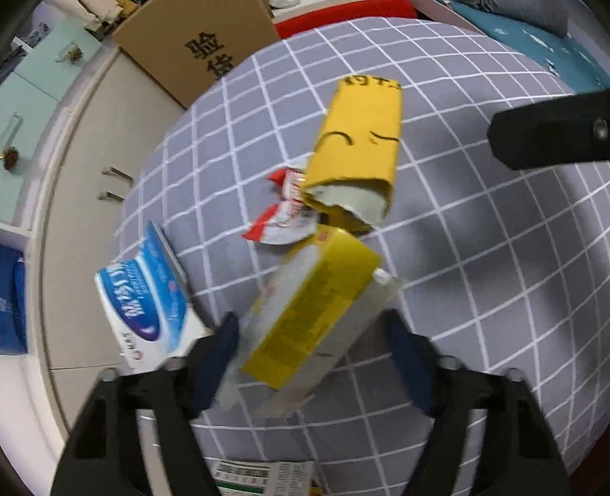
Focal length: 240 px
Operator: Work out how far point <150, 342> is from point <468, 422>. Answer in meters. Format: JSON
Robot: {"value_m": 0.184}
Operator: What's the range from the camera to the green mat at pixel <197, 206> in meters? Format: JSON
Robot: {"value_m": null}
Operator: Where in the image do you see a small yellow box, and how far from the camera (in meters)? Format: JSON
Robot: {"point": [309, 304], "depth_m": 0.092}
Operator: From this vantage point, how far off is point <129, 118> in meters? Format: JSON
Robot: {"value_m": 0.490}
